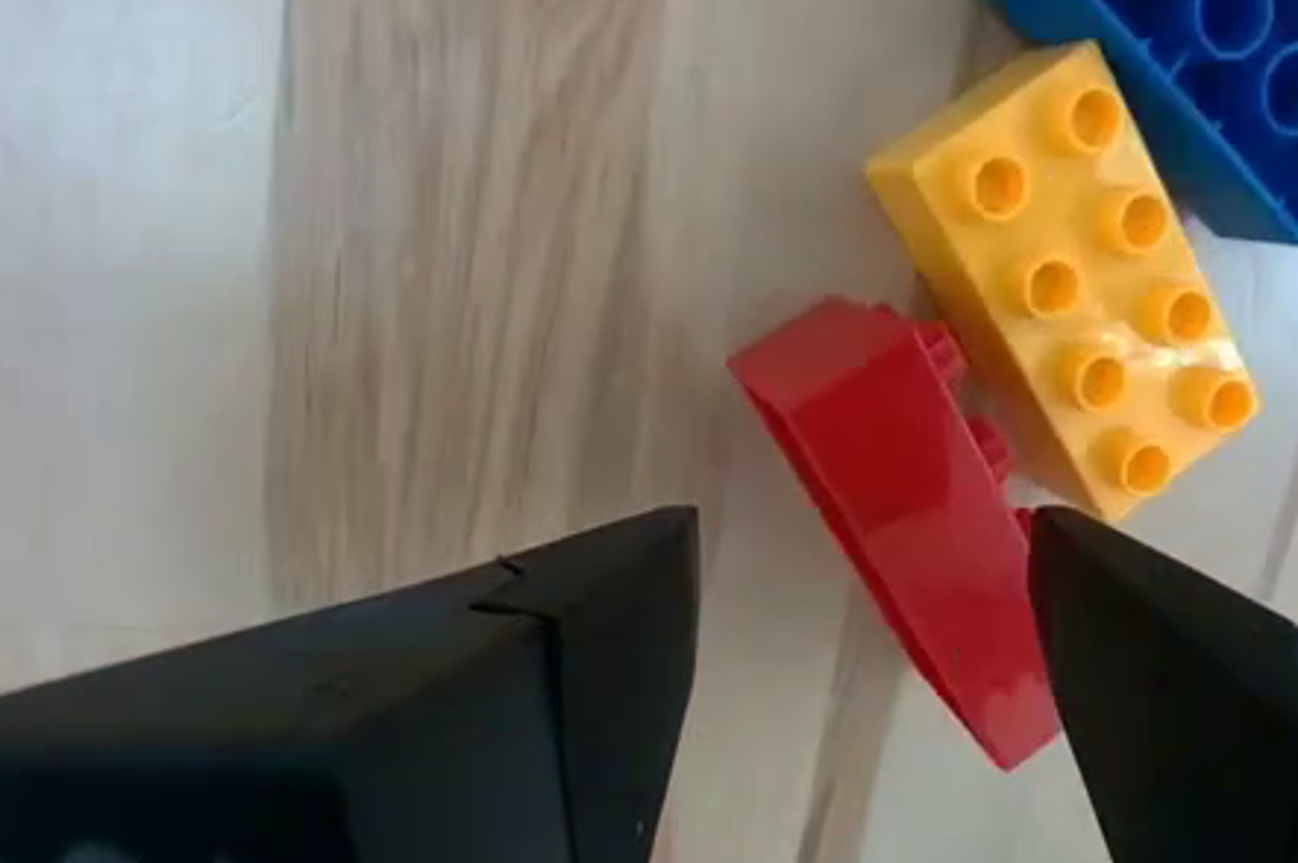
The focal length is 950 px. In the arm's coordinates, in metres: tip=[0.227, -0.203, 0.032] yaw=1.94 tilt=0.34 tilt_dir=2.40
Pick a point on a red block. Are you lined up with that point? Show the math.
Red block: pixel (897, 512)
Where the gripper would land: (836, 522)
Error right in the image ≈ 0.008 m
Error up in the image ≈ 0.001 m
Image right, in the arm's axes = (cos(yaw), sin(yaw)) = (cos(1.94), sin(1.94)) = (-0.361, 0.933)
Image up, in the arm's axes = (-sin(yaw), cos(yaw)) = (-0.933, -0.361)
Move = error right × image right + error up × image up = 0.008 × (-0.361, 0.933) + 0.001 × (-0.933, -0.361) = (-0.004, 0.007) m
New position = tip + move = (0.227, -0.203) + (-0.004, 0.007) = (0.223, -0.196) m
Distance to move = √((-0.004)² + 0.007²) = 0.008 m
Lined up (within 0.02 m)? 0.008 < 0.02, so yes
